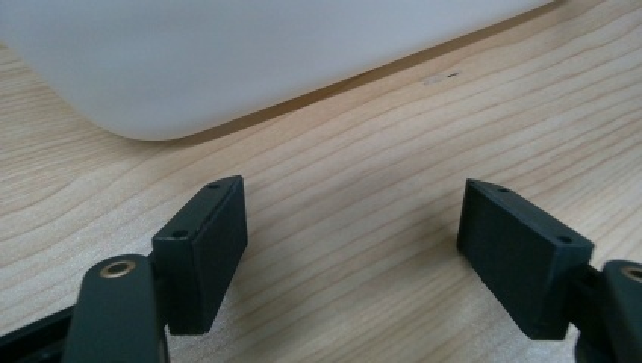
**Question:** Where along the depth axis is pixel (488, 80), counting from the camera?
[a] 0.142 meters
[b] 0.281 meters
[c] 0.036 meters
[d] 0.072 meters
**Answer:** a

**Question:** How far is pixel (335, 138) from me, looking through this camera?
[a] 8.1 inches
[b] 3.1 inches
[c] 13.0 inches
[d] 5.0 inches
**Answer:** d

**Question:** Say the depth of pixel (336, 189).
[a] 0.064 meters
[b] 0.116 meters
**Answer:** b

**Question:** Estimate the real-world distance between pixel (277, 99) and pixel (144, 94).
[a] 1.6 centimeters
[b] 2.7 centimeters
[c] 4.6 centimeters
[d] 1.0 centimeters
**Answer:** c

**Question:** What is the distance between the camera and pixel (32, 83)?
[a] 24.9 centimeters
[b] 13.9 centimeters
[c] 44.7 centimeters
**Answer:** b

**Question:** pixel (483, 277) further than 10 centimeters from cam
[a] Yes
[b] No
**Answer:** b

